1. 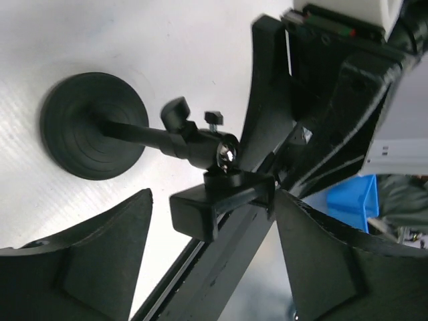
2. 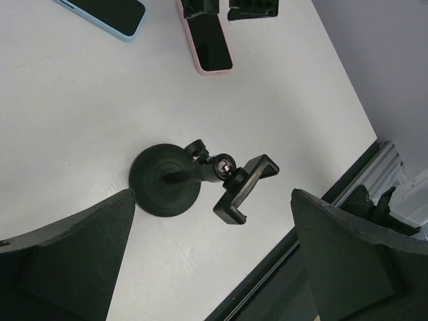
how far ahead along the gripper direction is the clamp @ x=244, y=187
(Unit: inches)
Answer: 2.3 in
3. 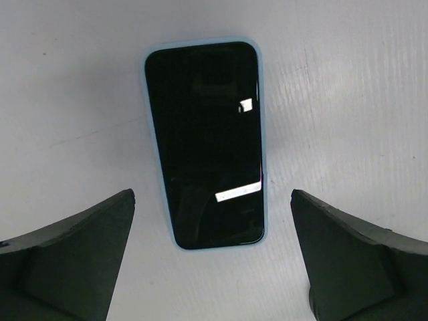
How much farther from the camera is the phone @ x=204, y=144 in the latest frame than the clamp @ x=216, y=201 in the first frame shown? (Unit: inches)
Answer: 1.3 in
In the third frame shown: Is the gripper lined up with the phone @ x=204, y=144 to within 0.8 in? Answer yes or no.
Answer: yes
